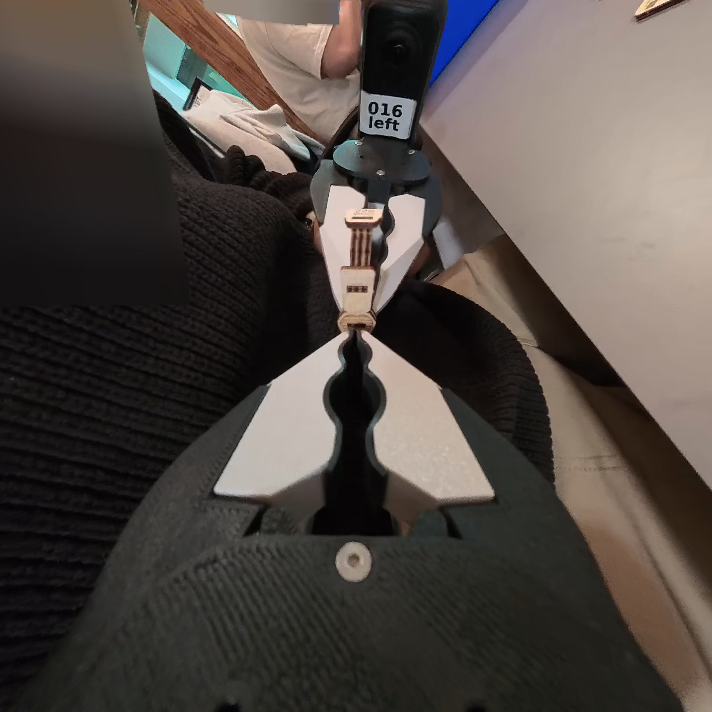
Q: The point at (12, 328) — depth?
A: around 112 millimeters
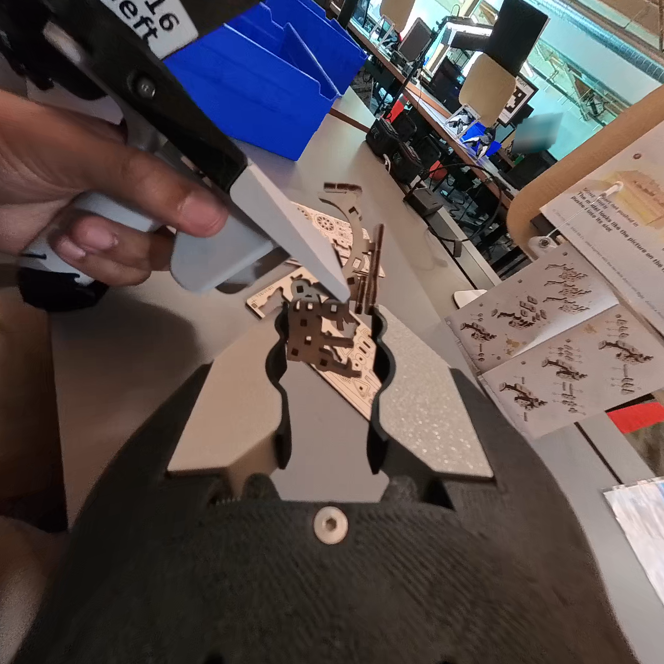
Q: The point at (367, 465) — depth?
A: around 214 millimeters
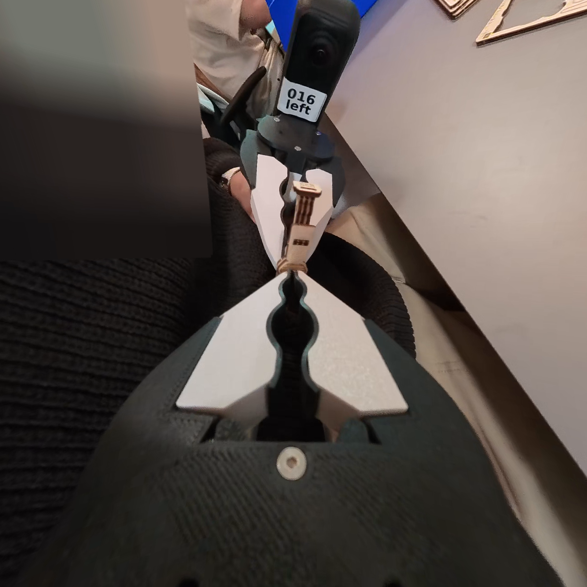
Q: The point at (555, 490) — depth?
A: around 147 millimeters
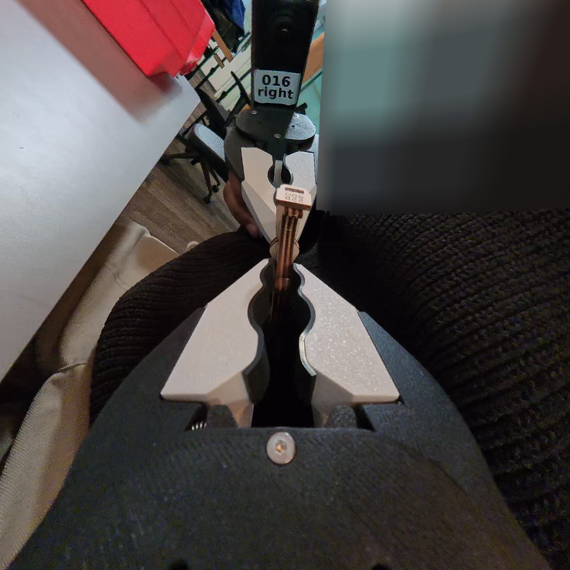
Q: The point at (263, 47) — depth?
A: around 179 millimeters
